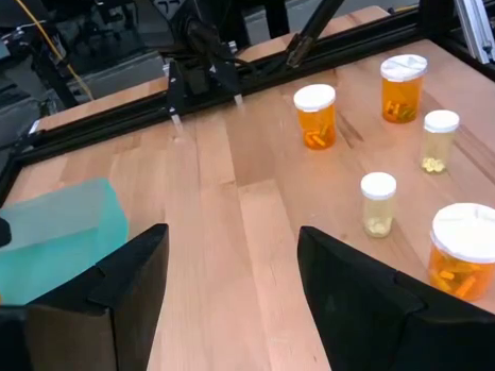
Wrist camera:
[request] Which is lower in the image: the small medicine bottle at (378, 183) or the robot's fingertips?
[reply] the robot's fingertips
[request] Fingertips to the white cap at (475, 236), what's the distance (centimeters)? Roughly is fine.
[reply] 20
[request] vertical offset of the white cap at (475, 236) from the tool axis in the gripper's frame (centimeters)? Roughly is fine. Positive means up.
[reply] -5
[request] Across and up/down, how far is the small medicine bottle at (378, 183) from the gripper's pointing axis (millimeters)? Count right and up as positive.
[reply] (+133, -41)
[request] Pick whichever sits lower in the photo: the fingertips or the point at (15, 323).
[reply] the point at (15, 323)
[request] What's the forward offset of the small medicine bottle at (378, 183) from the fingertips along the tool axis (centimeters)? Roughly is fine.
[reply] 17
